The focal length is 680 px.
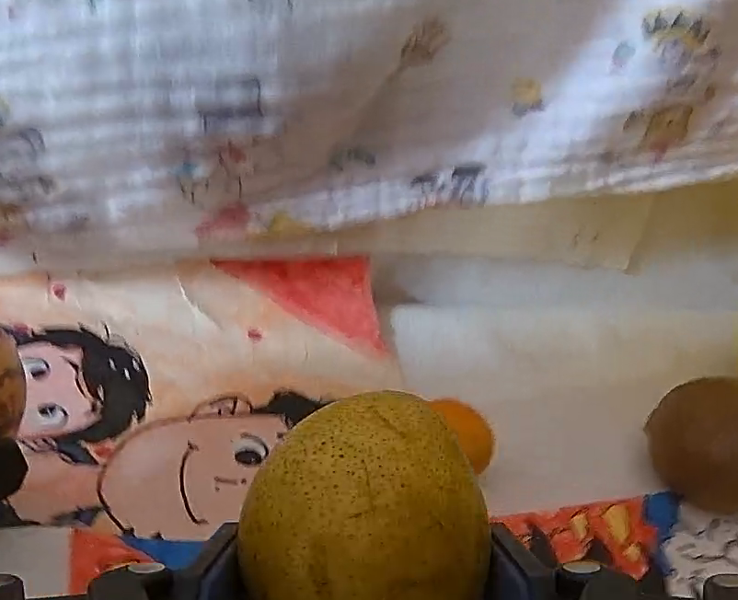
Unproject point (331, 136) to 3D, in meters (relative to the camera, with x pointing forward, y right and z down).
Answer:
(0.273, -0.015, -0.066)

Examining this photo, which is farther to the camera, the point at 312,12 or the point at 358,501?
the point at 312,12

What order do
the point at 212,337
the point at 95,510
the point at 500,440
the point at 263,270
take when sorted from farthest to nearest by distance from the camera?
the point at 263,270 → the point at 212,337 → the point at 500,440 → the point at 95,510

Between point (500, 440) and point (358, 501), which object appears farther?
point (500, 440)

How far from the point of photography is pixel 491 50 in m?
0.278

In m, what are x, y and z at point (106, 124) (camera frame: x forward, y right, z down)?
(0.236, -0.096, -0.066)

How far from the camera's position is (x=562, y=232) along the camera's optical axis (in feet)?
1.169

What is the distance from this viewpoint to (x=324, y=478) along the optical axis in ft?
0.369

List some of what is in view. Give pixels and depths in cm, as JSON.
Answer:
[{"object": "green-yellow pear", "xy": [362, 549], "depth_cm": 10.3}, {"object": "brown kiwi", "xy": [718, 443], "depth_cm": 23.7}]

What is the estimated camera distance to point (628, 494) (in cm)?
25.4

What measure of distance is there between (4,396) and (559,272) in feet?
0.956

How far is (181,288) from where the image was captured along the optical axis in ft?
1.020

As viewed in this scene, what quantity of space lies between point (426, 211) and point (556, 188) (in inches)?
2.44

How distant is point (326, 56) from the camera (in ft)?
0.797

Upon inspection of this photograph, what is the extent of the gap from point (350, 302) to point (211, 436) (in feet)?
0.356

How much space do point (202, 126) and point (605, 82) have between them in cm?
17.5

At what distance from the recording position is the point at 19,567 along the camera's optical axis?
17.0 cm

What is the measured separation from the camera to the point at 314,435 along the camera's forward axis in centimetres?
12.3
